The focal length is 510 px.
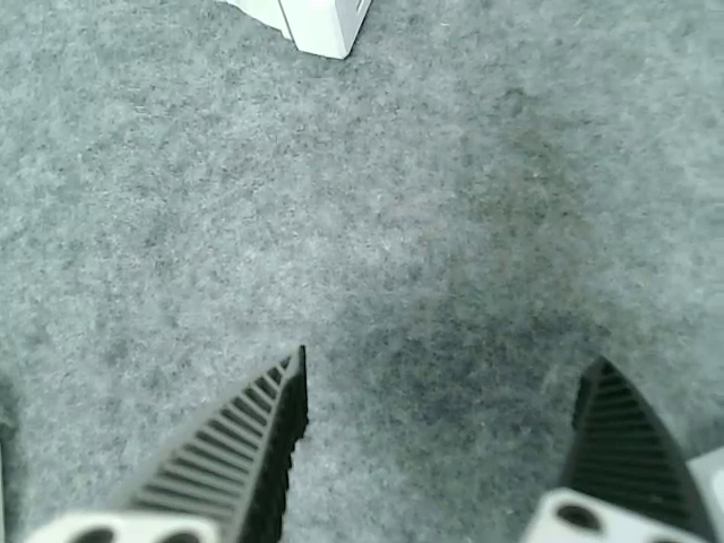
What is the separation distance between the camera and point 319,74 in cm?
14.5

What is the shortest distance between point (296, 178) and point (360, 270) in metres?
0.032

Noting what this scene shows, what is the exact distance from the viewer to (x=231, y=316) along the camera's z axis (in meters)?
0.146

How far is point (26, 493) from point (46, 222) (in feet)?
0.259

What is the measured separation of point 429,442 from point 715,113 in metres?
0.114

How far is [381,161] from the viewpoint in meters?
0.142

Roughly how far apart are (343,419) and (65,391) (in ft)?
0.264

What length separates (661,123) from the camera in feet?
0.441

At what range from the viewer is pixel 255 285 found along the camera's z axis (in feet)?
0.477

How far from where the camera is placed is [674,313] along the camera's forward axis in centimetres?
13.4

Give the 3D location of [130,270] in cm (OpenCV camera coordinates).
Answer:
(-6.4, 0.0, 14.9)

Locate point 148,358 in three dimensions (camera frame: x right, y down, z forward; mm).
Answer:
(-57, 25, 146)

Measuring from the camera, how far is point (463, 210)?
0.138 meters

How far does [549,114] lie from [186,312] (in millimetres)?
113

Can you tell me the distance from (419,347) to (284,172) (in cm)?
6.2

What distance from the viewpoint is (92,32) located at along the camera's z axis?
154 millimetres

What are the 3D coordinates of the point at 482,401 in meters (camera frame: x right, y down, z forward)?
(0.035, 0.035, 0.137)

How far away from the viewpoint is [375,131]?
14.3 cm
